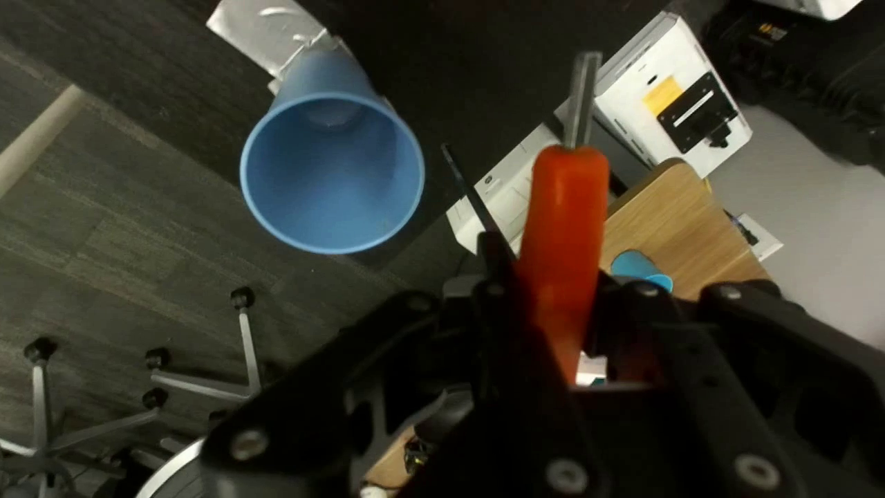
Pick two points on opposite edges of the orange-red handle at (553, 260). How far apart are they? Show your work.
True size ≈ 2.2 cm
Endpoints: (520, 255), (598, 268)
Size in pixels = √((598 - 520)² + (268 - 255)²) = 79 px
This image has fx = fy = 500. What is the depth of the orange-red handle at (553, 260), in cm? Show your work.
Depth = focal length × true size / size in pixels = 500 × 2.2 / 79 = 13.9 cm
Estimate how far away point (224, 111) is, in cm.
35.7
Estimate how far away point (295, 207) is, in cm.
29.6
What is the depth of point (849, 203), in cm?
114.7
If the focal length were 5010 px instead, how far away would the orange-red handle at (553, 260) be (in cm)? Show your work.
Depth = focal length × true size / size in pixels = 5010 × 2.2 / 79 = 139.5 cm
